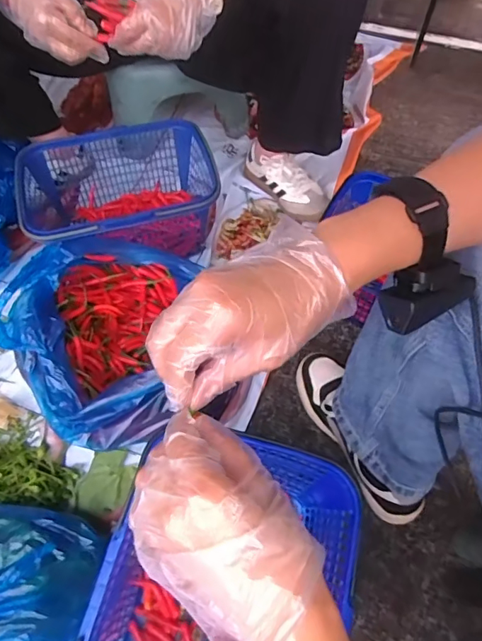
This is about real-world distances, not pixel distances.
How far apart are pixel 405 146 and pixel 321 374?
2.204 feet

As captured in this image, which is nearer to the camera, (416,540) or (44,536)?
(44,536)

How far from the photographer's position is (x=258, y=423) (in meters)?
0.784

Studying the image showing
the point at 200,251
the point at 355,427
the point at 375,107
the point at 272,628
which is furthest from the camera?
the point at 375,107

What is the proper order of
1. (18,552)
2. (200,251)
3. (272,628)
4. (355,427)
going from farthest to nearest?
(200,251) → (355,427) → (18,552) → (272,628)

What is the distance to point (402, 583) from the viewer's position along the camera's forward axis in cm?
68.2

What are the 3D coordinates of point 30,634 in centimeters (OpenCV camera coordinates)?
(-22.1, 33.0, 51.8)

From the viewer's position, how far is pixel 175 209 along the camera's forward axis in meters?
0.777

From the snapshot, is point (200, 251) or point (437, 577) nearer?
point (437, 577)

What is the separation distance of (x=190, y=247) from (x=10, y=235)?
33.8 cm

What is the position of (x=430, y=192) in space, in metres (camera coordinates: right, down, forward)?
(0.127, -0.086, 0.326)

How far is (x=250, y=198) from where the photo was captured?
3.340ft

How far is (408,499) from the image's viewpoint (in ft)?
2.108

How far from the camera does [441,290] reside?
34.2cm

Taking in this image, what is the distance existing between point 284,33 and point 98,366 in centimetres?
56.9

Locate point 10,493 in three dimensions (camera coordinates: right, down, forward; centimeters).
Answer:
(-31.6, 23.7, 67.4)

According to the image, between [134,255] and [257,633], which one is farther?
[134,255]

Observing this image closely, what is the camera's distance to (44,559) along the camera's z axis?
1.898 feet

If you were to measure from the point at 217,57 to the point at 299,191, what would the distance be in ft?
0.969

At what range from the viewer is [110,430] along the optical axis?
0.692 meters

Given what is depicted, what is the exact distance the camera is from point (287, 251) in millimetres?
320

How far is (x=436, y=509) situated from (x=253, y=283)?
0.592 meters

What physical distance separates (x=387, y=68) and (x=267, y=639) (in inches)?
53.08
